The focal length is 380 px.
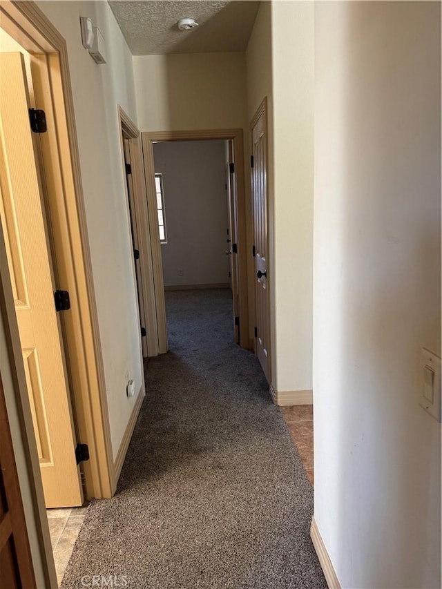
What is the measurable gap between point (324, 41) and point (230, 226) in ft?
9.61

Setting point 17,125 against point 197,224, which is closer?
point 17,125

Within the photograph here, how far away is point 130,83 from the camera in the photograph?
125 inches

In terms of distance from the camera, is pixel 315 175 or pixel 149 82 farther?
pixel 149 82

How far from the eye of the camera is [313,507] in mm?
1766

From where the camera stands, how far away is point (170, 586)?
146 centimetres

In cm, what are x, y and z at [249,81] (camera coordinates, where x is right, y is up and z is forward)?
(25, 184, 331)

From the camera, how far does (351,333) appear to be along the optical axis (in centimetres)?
111

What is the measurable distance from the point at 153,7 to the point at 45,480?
9.53 ft

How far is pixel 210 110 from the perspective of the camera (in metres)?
3.51

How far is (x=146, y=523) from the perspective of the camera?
1.78m

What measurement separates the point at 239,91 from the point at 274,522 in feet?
11.0

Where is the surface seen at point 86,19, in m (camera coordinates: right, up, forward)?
(-0.67, 1.36, 1.91)

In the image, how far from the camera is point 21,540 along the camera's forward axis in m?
1.04

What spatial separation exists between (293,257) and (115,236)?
46.7 inches

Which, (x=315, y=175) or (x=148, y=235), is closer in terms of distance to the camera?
(x=315, y=175)

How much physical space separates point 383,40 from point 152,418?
251 cm

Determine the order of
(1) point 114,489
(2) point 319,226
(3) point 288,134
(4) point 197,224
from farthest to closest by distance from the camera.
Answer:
(4) point 197,224 → (3) point 288,134 → (1) point 114,489 → (2) point 319,226

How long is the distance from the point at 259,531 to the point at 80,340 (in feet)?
3.86

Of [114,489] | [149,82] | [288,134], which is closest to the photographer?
[114,489]

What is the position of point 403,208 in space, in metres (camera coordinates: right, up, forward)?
(0.37, 0.18, 0.79)

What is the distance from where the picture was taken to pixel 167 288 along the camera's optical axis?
23.6 feet

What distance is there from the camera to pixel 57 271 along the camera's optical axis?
174 centimetres
